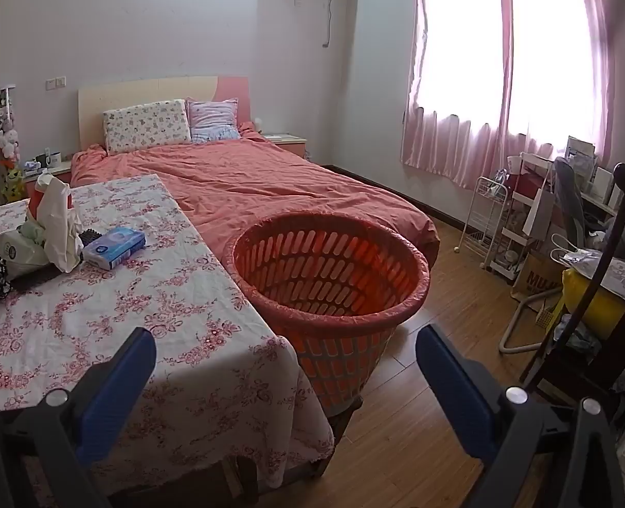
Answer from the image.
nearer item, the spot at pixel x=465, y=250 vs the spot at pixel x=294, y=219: spot at pixel x=294, y=219
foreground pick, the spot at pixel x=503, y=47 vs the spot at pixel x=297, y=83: spot at pixel x=503, y=47
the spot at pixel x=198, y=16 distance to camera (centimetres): 201
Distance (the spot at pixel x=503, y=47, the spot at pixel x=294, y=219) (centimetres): 230
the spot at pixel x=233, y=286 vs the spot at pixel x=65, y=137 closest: spot at pixel x=233, y=286
